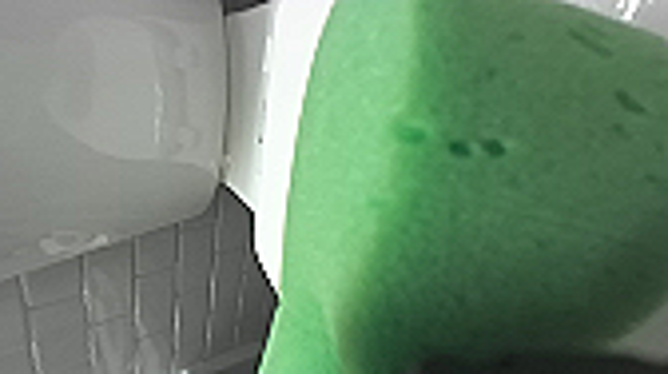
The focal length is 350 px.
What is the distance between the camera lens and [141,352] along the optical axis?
2.464 ft

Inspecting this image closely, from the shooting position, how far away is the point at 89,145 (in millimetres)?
343

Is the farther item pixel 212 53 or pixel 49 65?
pixel 212 53

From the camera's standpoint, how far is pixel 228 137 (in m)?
0.45

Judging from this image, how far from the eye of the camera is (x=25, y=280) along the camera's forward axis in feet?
1.78

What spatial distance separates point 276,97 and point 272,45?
47 millimetres

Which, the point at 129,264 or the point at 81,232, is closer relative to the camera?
the point at 81,232

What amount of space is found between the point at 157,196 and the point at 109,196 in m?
0.05

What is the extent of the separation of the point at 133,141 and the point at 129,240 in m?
0.33

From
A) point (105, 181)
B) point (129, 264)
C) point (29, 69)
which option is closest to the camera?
point (29, 69)

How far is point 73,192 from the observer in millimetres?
354

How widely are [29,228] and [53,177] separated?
0.06 meters

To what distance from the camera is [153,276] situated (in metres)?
0.69

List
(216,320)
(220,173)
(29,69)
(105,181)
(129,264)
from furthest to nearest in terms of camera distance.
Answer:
(216,320) > (129,264) > (220,173) > (105,181) > (29,69)

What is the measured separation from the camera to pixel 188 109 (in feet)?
1.31

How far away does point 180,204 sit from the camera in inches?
18.02

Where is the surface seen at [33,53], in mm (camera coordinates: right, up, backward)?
(-248, 116, -293)

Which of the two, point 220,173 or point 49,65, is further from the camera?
point 220,173

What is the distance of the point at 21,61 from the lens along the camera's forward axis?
0.949ft

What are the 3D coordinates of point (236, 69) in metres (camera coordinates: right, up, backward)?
(-0.106, 0.145, -0.418)

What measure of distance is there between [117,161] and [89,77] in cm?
8.7

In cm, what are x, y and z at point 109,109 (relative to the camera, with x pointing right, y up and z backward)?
(-21.4, 8.0, -34.4)

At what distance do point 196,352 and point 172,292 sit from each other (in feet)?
0.72
